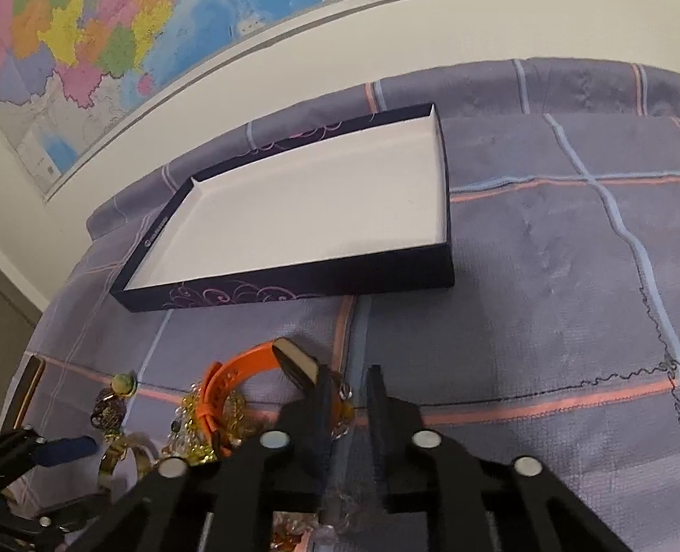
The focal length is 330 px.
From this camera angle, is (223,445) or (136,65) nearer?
(223,445)

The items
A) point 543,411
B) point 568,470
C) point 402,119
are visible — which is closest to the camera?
point 568,470

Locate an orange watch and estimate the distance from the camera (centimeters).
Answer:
[234, 377], 16.2 centimeters

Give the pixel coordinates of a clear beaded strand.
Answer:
(348, 512)

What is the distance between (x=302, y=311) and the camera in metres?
0.196

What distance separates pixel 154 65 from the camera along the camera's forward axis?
0.341 m

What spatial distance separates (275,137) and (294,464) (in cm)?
39.4

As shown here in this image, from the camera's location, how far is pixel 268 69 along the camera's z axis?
34.6 cm

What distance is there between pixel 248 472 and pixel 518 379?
113 millimetres

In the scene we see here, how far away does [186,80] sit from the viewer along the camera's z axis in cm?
36.0

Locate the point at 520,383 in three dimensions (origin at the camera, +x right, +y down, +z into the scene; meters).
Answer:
(0.076, 0.044, 0.120)

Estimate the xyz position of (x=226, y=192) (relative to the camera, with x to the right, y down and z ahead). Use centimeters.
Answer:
(-13.2, -9.8, 36.2)

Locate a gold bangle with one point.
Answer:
(121, 450)

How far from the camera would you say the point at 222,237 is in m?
0.294

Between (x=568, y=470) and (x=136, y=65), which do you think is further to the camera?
(x=136, y=65)

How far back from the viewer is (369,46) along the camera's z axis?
308 mm

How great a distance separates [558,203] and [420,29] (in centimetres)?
25.3

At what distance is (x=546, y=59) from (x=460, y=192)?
0.786 feet

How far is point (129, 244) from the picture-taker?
1.322 ft

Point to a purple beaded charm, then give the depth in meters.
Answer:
(107, 409), 0.189 meters

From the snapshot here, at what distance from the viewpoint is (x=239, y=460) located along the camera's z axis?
0.066 metres

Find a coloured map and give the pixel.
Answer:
(126, 25)
